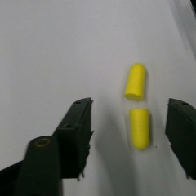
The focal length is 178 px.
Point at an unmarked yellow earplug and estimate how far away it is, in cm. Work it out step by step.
Pixel: (140, 129)
Edge pixels: (139, 108), (141, 150)
Apparent size = √((141 − 139)² + (150 − 108)²) = 42 px
Physical size ≈ 2.5 cm
Distance from the camera = focal length × physical size ÷ apparent size = 178 × 2.5 ÷ 42 = 10.6 cm
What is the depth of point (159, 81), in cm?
12.5
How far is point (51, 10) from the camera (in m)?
0.14
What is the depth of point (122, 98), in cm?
12.4
